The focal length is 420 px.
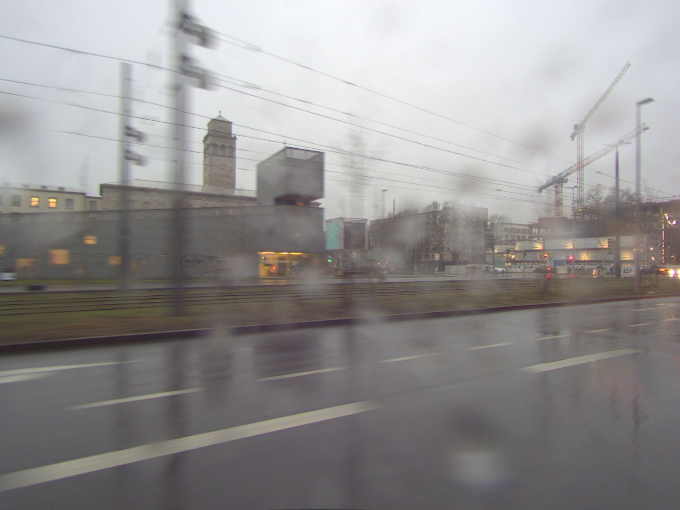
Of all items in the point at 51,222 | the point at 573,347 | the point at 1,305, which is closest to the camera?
the point at 573,347

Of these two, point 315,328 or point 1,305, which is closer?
point 315,328

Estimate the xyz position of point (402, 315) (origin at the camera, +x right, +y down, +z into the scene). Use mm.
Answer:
(1567, 1483, 10719)

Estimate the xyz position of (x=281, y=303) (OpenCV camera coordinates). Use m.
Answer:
(-1.75, 1.38, 12.41)

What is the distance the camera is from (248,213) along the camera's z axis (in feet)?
139

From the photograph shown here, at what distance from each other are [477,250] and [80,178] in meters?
29.7

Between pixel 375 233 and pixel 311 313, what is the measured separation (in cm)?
1725

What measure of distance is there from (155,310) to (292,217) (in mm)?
35287

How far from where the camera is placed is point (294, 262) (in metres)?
44.9

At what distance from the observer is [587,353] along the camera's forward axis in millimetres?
6973

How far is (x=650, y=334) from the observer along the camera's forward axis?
9010 millimetres

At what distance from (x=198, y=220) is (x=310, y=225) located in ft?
39.9

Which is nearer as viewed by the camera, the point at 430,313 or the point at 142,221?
the point at 430,313

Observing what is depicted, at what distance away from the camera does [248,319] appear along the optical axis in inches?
345

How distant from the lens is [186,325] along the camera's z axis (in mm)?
7835

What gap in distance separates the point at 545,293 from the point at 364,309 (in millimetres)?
9355

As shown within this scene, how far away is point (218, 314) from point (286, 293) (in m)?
5.96

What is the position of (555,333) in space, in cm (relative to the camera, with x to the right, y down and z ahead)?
(437, 153, 872)

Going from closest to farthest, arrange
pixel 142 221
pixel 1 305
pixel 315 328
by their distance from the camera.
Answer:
pixel 315 328
pixel 1 305
pixel 142 221

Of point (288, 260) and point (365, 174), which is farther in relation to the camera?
point (288, 260)

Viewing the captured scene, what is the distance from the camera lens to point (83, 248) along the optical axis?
3471 cm

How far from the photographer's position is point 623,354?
7.27 metres

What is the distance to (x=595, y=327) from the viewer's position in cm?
969
